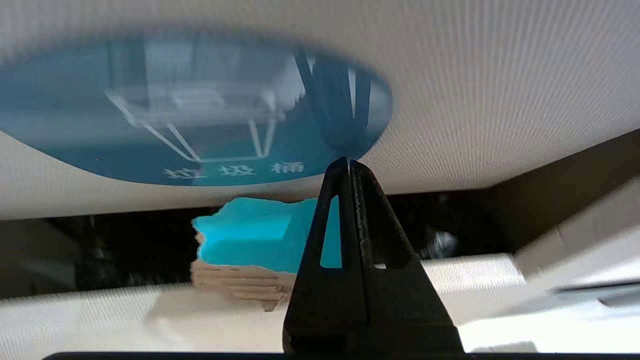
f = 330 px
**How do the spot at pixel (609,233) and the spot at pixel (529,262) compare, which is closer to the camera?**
The spot at pixel (609,233).

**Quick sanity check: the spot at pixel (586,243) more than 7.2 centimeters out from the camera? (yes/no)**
Yes.

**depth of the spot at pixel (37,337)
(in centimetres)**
Around 14.9 centimeters.

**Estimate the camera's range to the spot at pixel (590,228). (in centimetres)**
Around 14.4 centimeters.

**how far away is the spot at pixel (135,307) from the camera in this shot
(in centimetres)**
Around 15.7 centimeters.

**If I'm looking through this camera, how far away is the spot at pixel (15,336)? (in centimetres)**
Around 14.7 centimeters.

